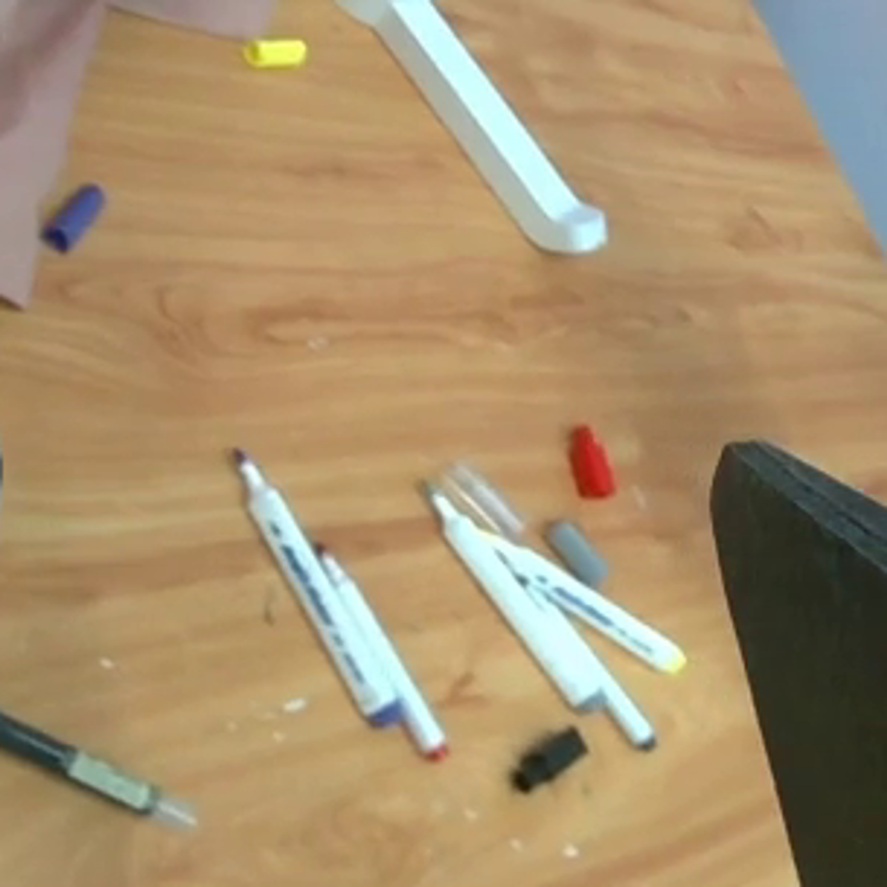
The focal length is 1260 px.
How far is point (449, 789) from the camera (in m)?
0.450
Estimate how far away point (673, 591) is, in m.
0.572
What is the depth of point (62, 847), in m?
0.364
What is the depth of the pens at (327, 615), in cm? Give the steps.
Physical size ≈ 10.9 cm
Endpoints: (236, 453), (387, 721)
Apparent size = √((387 - 236)² + (721 - 453)²) = 308 px
Depth = focal length · physical size / apparent size = 1260 · 10.9 / 308 = 44.6 cm
